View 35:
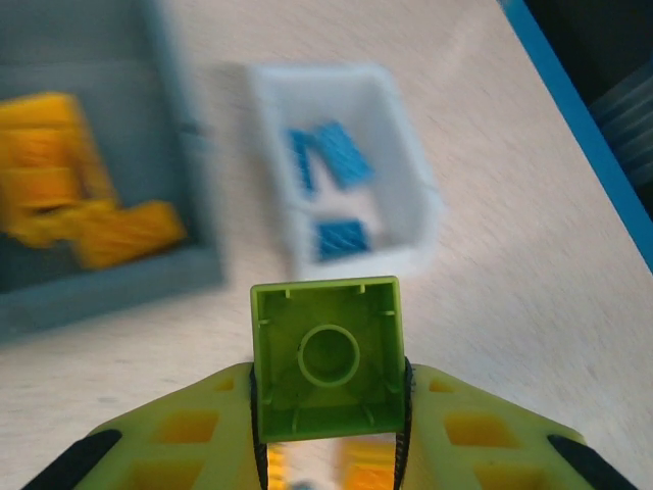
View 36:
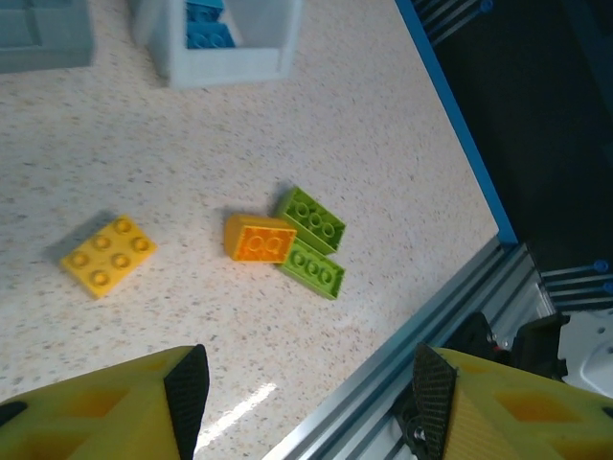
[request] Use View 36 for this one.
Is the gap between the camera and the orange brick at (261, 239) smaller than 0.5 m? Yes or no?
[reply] Yes
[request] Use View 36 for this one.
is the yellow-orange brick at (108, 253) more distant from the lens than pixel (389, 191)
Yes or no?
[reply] No
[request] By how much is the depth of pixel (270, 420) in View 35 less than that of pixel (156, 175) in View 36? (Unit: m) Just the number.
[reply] 0.217
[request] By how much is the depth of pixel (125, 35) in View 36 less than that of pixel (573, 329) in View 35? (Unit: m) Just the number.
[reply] 0.110
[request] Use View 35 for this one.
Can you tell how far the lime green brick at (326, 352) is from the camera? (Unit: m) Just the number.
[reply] 0.088
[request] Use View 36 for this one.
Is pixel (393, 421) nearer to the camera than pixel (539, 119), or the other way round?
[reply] pixel (393, 421)
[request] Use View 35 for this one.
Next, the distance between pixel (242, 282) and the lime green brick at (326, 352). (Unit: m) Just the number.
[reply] 0.245
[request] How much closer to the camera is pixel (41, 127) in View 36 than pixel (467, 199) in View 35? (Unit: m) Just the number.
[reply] 0.182
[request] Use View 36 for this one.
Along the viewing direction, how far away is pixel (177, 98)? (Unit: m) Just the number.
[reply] 0.309
